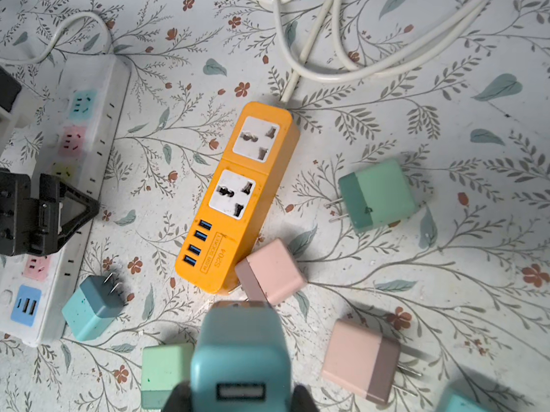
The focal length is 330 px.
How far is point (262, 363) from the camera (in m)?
0.083
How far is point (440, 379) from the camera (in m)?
0.230
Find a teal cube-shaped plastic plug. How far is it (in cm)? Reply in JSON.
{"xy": [376, 189], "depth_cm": 24.8}
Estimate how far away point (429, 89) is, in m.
0.277
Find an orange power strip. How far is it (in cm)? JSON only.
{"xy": [261, 146], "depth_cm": 28.5}
